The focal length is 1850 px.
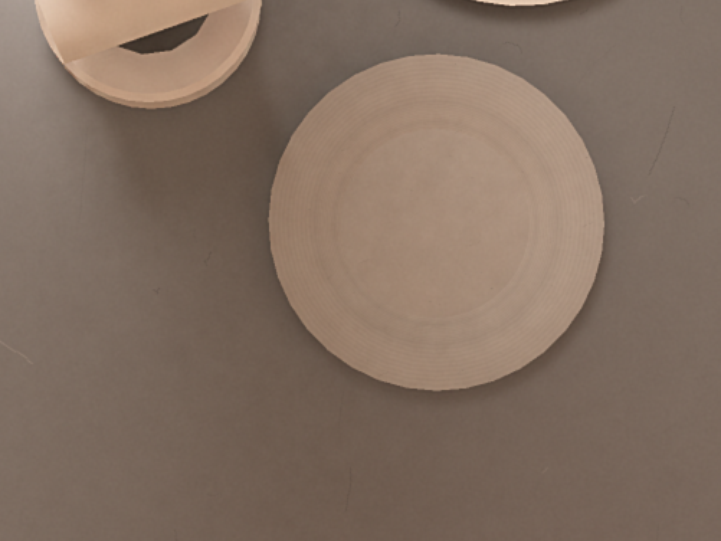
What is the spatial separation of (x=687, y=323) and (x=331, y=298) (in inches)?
7.93

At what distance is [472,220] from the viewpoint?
3.391ft

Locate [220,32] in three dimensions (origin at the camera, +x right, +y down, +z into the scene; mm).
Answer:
(-75, -128, 998)

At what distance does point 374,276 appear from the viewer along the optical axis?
102.9cm

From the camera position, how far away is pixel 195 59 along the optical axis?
0.997 meters

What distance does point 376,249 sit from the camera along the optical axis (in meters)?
1.030

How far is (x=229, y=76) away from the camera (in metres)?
1.033

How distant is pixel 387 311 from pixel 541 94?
0.148m

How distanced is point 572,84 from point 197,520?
0.321 m

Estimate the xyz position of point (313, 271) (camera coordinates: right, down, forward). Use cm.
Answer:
(-2.6, 0.0, 101.9)

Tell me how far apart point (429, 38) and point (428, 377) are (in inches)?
7.51

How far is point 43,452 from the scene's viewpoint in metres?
1.018

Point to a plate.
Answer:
[436,222]

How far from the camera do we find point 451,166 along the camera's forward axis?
103.4cm

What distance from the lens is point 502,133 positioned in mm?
1032
